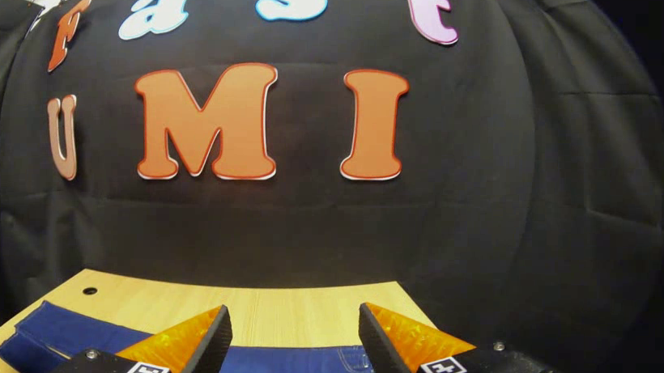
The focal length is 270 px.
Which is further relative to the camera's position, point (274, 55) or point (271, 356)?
point (274, 55)

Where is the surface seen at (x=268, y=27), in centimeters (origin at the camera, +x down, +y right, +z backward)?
(-46.9, -14.1, -53.9)

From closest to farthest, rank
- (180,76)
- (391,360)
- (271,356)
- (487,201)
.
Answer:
(391,360) < (271,356) < (180,76) < (487,201)

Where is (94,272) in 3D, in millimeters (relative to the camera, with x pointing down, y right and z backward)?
(340, -804, -569)

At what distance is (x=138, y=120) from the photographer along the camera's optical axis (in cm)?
51.9

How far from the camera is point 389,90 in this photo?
0.606 m

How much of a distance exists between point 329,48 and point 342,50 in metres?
0.031

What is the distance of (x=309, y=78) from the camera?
57.2cm

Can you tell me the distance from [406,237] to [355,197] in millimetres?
206

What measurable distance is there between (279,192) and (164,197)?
30.7 centimetres

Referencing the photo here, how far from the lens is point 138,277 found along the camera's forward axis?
607mm

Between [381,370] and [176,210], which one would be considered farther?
[176,210]

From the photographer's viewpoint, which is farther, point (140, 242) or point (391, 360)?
point (140, 242)

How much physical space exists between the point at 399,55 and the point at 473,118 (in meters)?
0.287

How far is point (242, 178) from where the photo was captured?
0.591 metres

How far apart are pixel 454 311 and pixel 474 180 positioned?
0.501m

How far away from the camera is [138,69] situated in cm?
49.4

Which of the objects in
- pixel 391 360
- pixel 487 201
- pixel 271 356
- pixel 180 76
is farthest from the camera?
pixel 487 201

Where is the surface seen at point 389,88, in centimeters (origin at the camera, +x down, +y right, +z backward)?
(-27.7, 15.4, -60.6)

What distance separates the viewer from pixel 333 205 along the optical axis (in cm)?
64.8

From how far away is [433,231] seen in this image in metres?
0.708

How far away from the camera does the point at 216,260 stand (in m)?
0.633

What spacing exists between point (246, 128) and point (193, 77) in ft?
0.693
